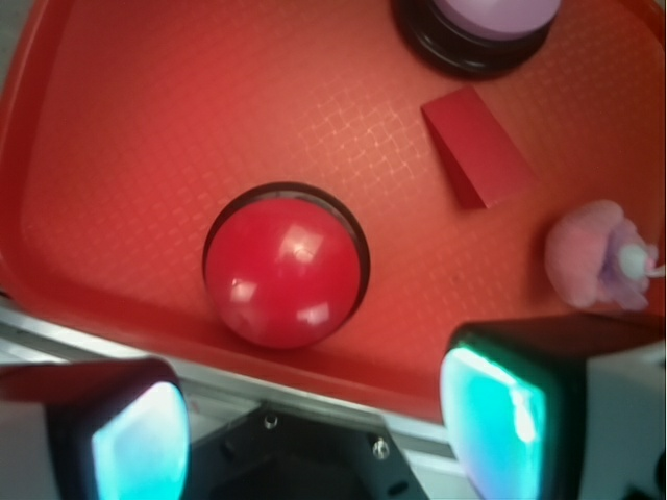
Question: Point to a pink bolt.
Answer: Can't see any pink bolt

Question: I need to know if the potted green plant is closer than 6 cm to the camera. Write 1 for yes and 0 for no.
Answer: Potted green plant not found

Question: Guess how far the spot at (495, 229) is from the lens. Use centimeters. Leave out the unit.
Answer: 18.4

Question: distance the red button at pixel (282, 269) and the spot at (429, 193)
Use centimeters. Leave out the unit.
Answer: 9.0

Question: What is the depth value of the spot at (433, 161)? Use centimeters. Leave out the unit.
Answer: 17.9

